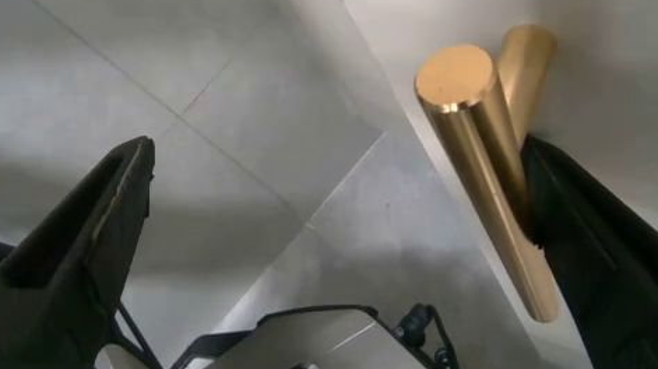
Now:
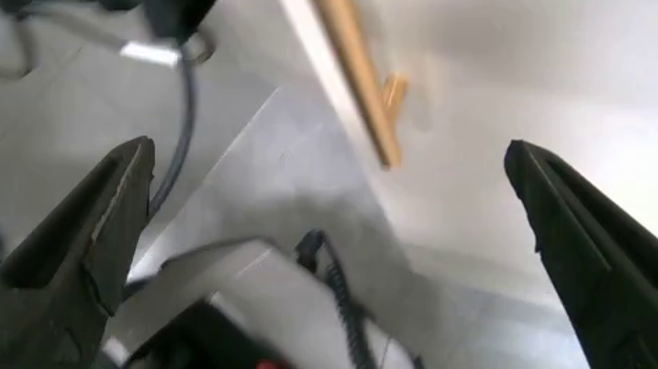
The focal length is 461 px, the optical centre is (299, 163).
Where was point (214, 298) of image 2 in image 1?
[311, 367]
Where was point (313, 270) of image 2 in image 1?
[420, 347]
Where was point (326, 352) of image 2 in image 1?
out of view
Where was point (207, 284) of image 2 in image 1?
[305, 349]
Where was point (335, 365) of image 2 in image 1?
out of view
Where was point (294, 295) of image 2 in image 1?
out of view
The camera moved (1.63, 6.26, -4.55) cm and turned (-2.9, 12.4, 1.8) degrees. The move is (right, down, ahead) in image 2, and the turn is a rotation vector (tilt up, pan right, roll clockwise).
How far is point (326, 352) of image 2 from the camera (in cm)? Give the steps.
Match in image 1: out of view, so can't triangulate
Depth ≈ 80.7 cm
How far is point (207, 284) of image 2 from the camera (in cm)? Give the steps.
Match in image 1: (305, 349)
Lens distortion: small
Without the rotation = (305, 349) rotated by (2.9, -12.4, -1.8) degrees = (210, 327)
Shift in y = 327 - 284 = 43 px
Pixels from centre = 327 - 163 = 164 px
Depth = (focal length × move down - pixels from centre × move ahead) / shift = (461 × 6.26 - 164 × (-4.55)) / 43 = (2885.86 - (-746.2)) / 43 = 3632.06 / 43 = 84.5 cm
